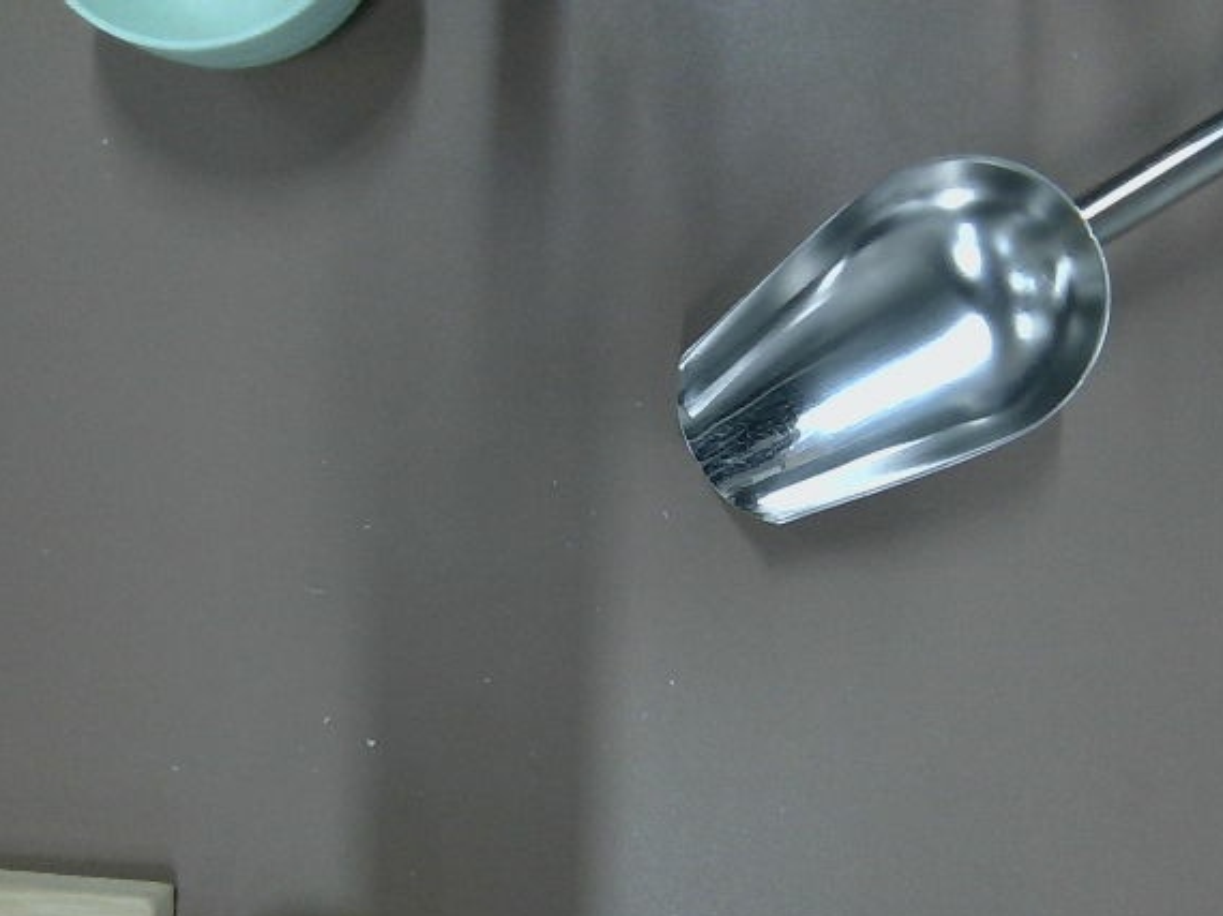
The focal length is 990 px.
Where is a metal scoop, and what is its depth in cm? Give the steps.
Pixel: (925, 331)
Endpoints: (952, 159), (1059, 407)
Size in the image = √((1059 − 952)² + (407 − 159)²) = 270 px
Physical size ≈ 9.1 cm
Depth = focal length × physical size / size in the image = 990 × 9.1 / 270 = 33.4 cm
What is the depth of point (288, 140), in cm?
39.1
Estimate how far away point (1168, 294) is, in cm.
35.9
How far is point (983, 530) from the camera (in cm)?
36.4
